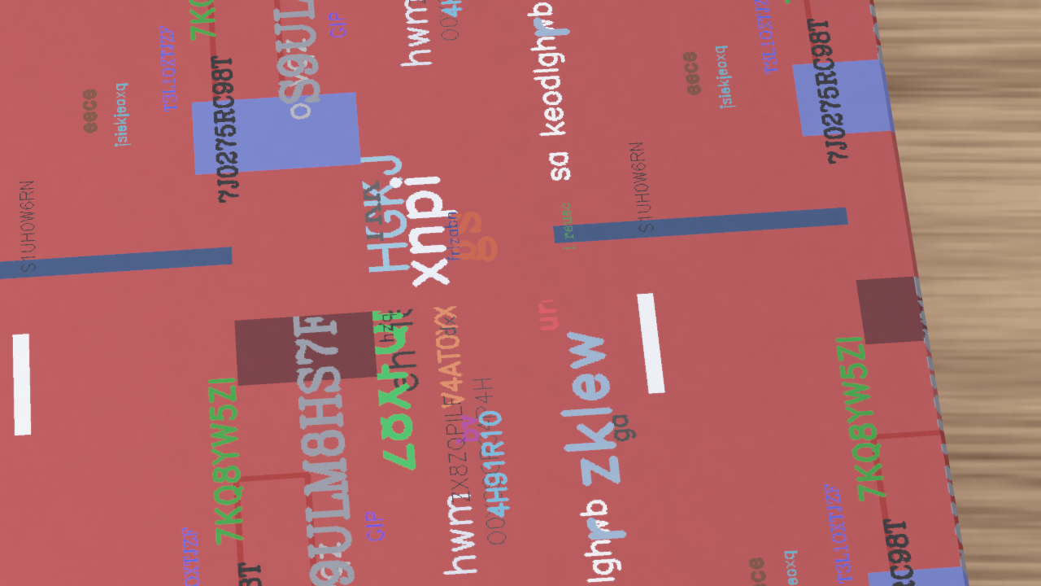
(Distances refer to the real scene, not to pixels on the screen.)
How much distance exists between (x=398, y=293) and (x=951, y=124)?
0.454 ft

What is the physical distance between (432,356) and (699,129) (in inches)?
2.51

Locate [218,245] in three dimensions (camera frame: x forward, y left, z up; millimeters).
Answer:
(743, 49, 8)

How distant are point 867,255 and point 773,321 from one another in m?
0.021

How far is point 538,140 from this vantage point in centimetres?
75.6

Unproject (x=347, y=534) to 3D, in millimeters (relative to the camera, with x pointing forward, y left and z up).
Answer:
(711, 27, -38)

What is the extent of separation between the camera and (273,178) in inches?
29.58

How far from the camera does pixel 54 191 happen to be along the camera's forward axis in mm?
750

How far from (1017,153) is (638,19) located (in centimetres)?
9.2

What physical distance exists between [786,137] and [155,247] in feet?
0.349

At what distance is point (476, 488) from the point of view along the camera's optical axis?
2.348ft

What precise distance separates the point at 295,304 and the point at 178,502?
0.042m

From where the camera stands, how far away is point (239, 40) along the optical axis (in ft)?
2.521

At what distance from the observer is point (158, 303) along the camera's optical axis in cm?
73.6

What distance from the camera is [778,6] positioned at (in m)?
0.773

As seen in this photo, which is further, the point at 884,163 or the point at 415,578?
the point at 884,163

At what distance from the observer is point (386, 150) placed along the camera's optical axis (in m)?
0.755

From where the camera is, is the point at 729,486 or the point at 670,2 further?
the point at 670,2

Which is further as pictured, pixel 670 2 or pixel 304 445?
pixel 670 2

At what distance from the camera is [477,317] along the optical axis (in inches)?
28.93

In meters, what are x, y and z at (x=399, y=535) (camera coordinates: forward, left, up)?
(0.711, 0.019, -0.038)
